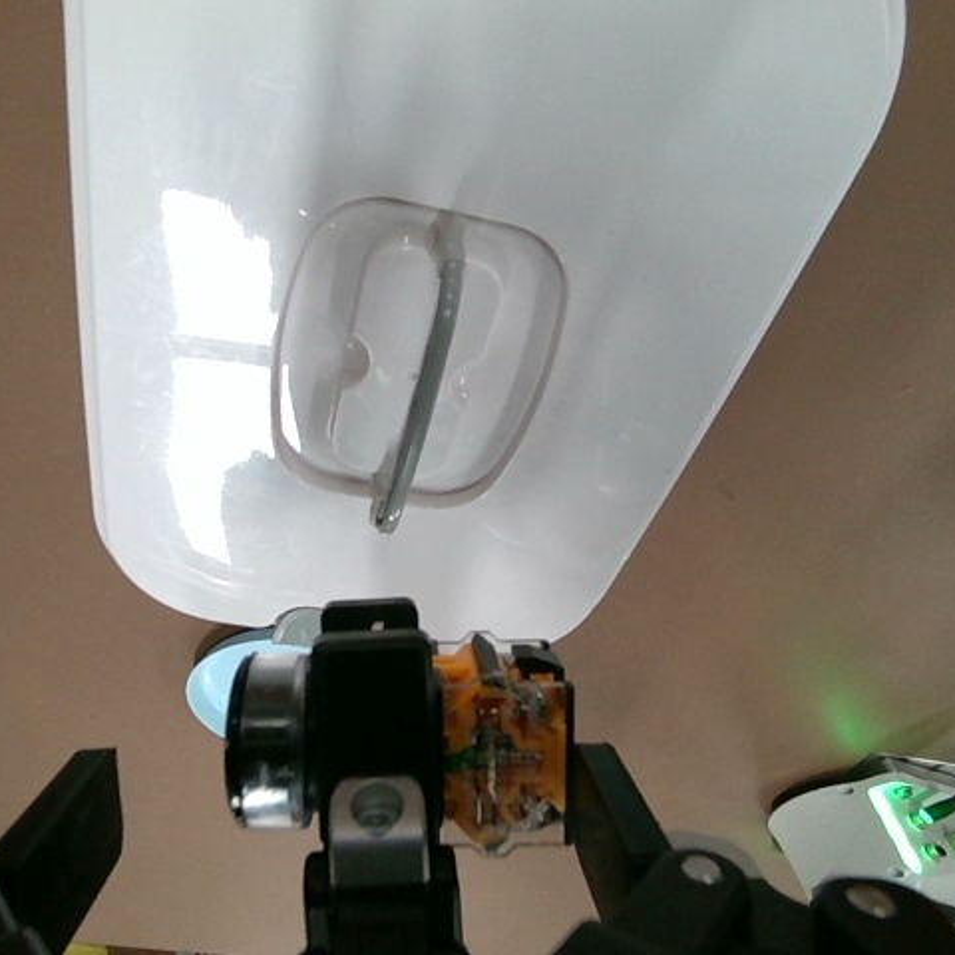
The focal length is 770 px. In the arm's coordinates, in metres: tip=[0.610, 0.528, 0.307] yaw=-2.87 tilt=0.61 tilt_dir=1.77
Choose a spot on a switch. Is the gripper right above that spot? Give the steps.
Switch: pixel (506, 741)
Going straight down, the gripper lands at: (345, 760)
Error right in the picture ≈ 0.032 m
Error up in the picture ≈ 0.021 m
Picture right, in the arm's axes = (cos(yaw), sin(yaw)) = (cos(-2.87), sin(-2.87)) = (-0.963, -0.268)
Picture up, in the arm's axes = (-sin(yaw), cos(yaw)) = (0.268, -0.963)
Move = error right * picture right + error up * picture up = 0.032 * (-0.963, -0.268) + 0.021 * (0.268, -0.963) = (-0.025, -0.029) m
Goal = tip + move = (0.610, 0.528) + (-0.025, -0.029) = (0.585, 0.499) m
Distance to move = sqrt((-0.025)^2 + (-0.029)^2) = 0.038 m
Lined up (within 0.02 m)? 0.038 >= 0.02, so no
